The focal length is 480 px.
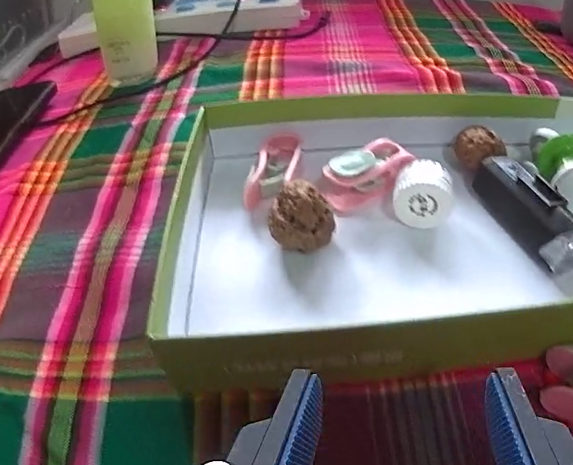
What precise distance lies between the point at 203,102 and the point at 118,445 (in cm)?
23.2

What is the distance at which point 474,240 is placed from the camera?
20.6 centimetres

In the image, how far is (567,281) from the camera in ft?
0.600

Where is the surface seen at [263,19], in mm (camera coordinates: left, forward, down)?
(30, 419, -199)

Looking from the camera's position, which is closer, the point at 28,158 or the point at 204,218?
the point at 204,218

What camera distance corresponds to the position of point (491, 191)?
21.3 centimetres

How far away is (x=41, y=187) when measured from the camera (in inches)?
10.77

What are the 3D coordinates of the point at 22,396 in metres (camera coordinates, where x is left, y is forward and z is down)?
(0.116, 0.171, 0.065)

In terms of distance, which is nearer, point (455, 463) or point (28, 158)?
point (455, 463)

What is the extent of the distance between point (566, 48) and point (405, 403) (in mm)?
416

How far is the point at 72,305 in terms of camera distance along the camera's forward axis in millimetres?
203

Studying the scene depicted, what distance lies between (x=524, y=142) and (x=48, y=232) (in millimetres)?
279

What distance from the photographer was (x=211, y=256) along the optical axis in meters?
0.213

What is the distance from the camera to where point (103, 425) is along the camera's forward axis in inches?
6.33

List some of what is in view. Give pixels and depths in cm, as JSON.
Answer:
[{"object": "green-and-white spool", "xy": [569, 165], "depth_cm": 19.6}, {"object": "white reel", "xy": [423, 197], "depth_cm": 20.1}]

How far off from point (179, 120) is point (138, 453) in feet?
0.706

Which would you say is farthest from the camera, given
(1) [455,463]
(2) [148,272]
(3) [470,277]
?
(2) [148,272]

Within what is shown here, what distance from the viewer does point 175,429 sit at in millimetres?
157
